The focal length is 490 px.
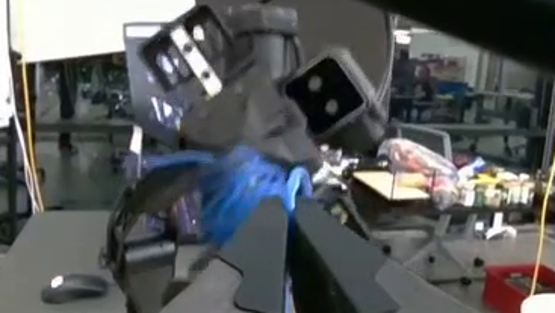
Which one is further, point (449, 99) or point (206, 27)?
point (449, 99)

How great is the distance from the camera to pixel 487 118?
174.67 inches

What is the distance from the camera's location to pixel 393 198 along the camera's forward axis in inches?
89.62

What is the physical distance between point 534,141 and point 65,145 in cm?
373.6

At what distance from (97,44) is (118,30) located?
0.169 m

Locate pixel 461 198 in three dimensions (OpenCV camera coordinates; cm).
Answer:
(85.5, 19.4, 235.2)

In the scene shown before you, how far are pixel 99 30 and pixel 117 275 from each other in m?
2.884

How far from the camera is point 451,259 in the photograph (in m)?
3.533

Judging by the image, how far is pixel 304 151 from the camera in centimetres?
26.8

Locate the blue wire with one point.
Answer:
[244,200]

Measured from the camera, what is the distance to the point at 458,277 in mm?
3359

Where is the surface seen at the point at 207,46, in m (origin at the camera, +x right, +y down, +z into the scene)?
(-0.044, -0.069, 0.299)

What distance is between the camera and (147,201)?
21.76 inches

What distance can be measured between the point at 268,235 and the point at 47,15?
3.397m

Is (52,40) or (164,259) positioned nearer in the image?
(164,259)

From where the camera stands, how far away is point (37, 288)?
1.009 metres

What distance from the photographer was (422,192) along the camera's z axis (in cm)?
234.8

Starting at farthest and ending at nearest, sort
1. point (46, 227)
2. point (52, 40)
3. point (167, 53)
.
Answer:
1. point (52, 40)
2. point (46, 227)
3. point (167, 53)
